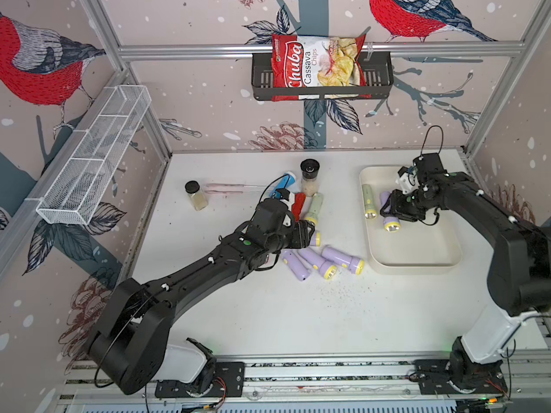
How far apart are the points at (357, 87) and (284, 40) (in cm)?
24.0
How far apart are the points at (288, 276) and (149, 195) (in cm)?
61.4
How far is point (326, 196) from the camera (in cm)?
108.5
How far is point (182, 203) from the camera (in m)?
1.083
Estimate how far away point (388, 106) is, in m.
1.144
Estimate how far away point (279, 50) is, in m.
0.884
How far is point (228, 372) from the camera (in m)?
0.751
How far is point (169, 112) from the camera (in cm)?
114.7
